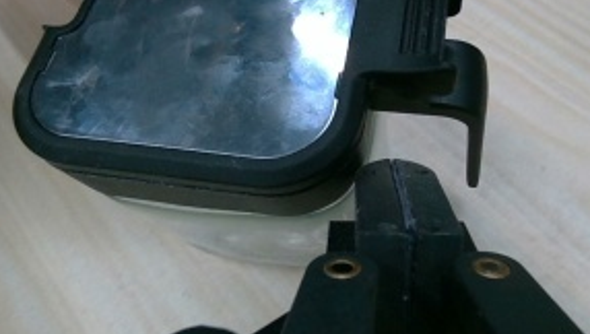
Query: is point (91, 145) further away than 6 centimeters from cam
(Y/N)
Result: Y.
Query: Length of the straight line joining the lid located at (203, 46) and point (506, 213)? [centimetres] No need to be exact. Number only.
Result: 13
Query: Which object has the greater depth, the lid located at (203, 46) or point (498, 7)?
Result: point (498, 7)
